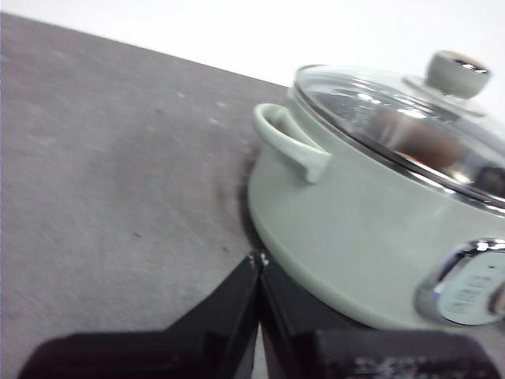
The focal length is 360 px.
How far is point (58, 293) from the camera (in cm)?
22.5
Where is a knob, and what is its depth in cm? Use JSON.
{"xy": [454, 74], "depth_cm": 26.2}
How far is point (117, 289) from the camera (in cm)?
24.1
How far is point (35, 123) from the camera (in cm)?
37.0
